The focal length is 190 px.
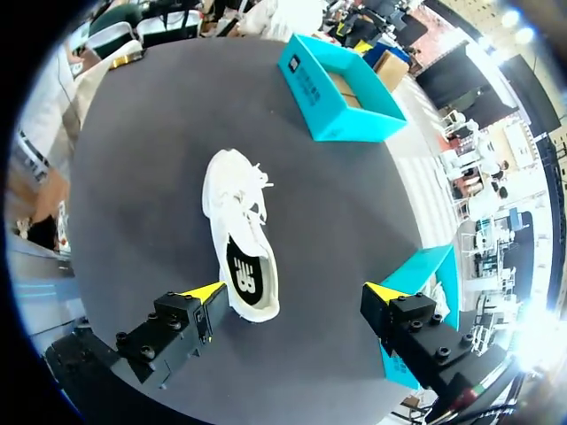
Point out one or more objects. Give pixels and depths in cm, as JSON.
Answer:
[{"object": "teal shoebox", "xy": [331, 114], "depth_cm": 37.1}, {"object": "white shoe", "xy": [240, 239], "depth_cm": 22.6}]

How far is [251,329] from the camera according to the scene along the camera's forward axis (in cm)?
29.5

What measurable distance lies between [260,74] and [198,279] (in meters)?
0.572

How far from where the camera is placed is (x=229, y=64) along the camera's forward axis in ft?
1.334

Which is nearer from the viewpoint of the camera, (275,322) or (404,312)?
(404,312)

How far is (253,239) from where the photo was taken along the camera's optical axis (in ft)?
0.776

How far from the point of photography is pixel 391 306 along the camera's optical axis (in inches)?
2.93

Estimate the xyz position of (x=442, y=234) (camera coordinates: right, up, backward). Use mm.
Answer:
(2227, -250, -2191)

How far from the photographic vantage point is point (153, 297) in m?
0.236

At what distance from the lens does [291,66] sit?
0.425 m

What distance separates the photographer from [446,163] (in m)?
2.821

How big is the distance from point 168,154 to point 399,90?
4.575 m

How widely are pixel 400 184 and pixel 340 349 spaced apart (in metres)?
0.547

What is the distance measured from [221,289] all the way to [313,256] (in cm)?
28.9

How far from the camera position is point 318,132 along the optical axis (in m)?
0.429

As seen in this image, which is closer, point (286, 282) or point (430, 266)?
point (286, 282)

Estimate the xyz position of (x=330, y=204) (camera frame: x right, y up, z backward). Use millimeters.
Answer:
(79, 32, -428)

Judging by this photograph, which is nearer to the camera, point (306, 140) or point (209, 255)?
point (209, 255)
